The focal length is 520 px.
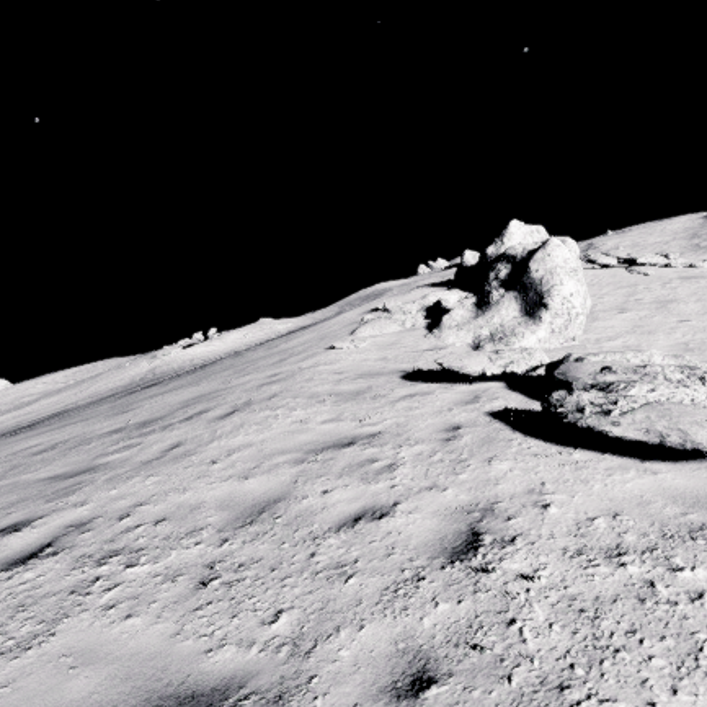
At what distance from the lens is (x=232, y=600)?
3932 millimetres

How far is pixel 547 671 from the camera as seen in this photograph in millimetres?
2804

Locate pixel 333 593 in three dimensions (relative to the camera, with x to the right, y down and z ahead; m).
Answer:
(-0.14, 1.64, 3.79)

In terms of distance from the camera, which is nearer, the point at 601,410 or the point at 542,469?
the point at 542,469

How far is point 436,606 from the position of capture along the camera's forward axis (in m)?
3.45

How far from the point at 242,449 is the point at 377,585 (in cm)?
367

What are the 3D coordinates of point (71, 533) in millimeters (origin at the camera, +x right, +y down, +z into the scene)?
(-2896, 1818, 5523)

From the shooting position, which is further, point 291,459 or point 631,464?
point 291,459

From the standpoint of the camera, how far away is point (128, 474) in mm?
7080

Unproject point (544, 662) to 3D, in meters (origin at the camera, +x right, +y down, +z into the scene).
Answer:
(0.98, 1.57, 2.87)

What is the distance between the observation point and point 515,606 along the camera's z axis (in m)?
3.32

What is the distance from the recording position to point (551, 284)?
12.0m

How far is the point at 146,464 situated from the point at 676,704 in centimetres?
649

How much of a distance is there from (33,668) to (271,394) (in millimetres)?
6495

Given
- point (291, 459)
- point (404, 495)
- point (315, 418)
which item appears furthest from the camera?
point (315, 418)

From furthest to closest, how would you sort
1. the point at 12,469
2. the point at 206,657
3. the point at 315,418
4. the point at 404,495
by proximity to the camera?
the point at 12,469 → the point at 315,418 → the point at 404,495 → the point at 206,657

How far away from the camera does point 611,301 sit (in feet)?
52.3

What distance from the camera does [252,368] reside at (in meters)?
14.1

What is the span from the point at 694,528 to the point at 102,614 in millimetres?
4421

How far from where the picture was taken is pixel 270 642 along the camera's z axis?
3400 millimetres

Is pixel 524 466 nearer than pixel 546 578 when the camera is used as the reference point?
No

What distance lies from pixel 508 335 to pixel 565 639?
31.5 ft

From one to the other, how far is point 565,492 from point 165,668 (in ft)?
11.1
